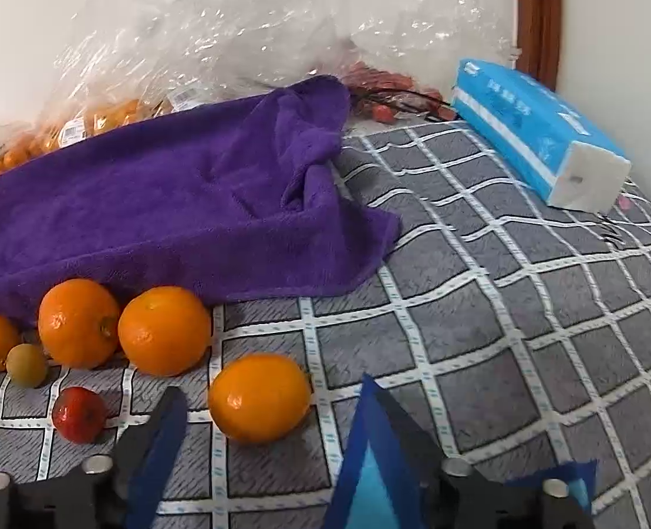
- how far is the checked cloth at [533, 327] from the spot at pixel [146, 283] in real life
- approximately 7.2 inches
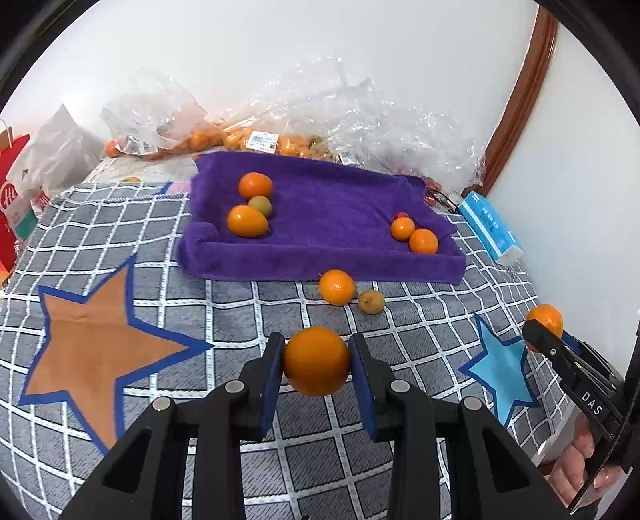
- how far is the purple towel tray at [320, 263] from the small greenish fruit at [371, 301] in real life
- approximately 2.3 inches
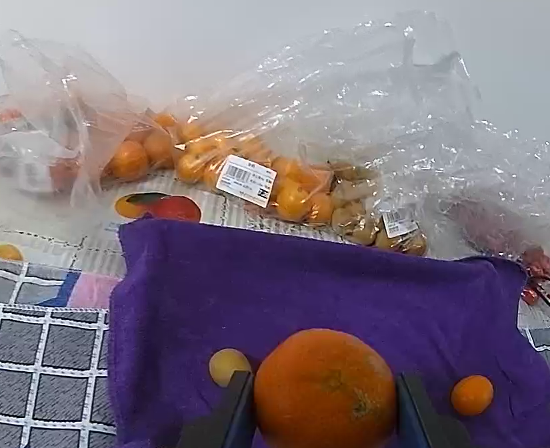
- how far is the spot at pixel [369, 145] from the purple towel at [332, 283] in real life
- approximately 6.2 inches
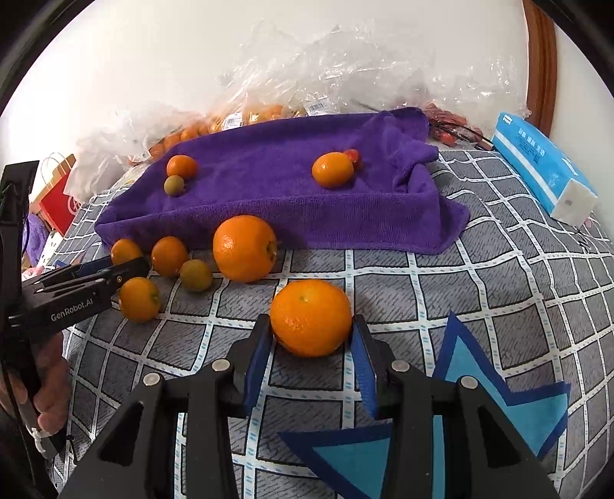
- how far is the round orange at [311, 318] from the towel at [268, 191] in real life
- approximately 6.0 inches
